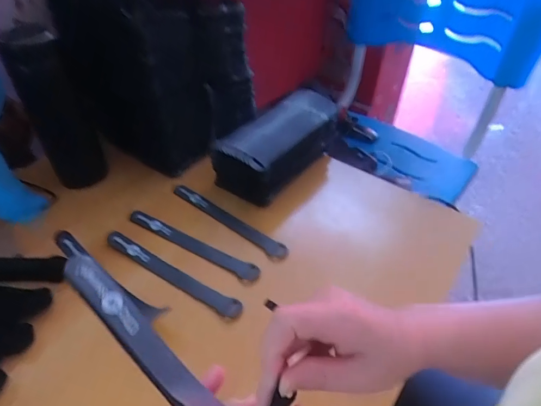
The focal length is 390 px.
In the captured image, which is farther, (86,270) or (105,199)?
(105,199)

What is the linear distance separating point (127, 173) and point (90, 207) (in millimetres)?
78

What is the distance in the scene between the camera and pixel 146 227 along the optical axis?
53.0cm

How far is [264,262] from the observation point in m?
0.48

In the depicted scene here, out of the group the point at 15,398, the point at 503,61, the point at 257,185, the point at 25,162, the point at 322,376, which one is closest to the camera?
the point at 322,376

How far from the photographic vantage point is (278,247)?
1.610ft

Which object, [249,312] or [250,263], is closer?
[249,312]

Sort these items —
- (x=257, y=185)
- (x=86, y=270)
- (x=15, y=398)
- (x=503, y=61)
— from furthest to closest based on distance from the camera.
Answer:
(x=503, y=61) > (x=257, y=185) > (x=15, y=398) > (x=86, y=270)

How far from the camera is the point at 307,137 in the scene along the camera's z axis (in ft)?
1.98

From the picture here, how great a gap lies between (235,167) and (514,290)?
41.15 inches

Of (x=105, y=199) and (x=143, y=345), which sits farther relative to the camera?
(x=105, y=199)

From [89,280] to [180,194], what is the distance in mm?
323

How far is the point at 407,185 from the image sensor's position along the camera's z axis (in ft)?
2.38

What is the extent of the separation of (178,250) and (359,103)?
3.768ft

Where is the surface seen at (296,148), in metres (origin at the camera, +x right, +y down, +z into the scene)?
(0.040, -0.084, 0.602)

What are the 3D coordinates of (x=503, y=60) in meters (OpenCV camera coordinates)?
(0.505, -0.309, 0.850)

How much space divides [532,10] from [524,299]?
779 mm

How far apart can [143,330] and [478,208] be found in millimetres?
1501

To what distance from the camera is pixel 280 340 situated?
0.22 meters

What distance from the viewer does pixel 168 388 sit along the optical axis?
9.30 inches

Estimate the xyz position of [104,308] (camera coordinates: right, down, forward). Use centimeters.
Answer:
(-10.8, 6.9, 25.6)

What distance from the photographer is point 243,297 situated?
44.0cm

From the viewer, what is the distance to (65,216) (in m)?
0.56
